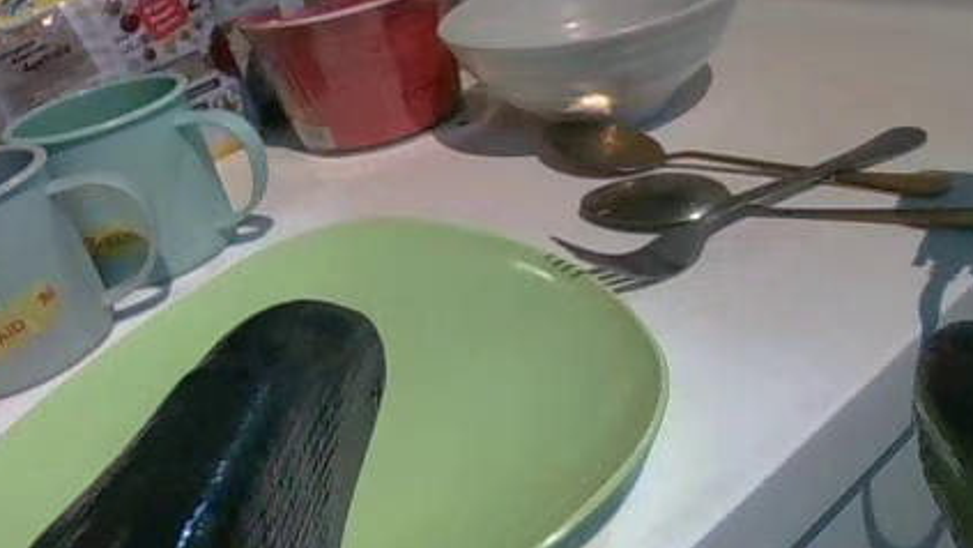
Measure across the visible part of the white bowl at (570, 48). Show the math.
Actual size ≈ 12.6 cm
Edge pixels: (468, 69), (727, 17)
Apparent size = √((727 − 468)² + (69 − 17)²) = 264 px
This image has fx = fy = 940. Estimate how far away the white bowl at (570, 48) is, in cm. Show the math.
Depth = focal length × actual size ÷ apparent size = 940 × 12.6 ÷ 264 = 44.9 cm
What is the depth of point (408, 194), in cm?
46.6
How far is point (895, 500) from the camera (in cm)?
34.9
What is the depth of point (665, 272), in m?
0.354
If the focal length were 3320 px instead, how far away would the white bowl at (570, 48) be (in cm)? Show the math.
Depth = focal length × actual size ÷ apparent size = 3320 × 12.6 ÷ 264 = 158.5 cm
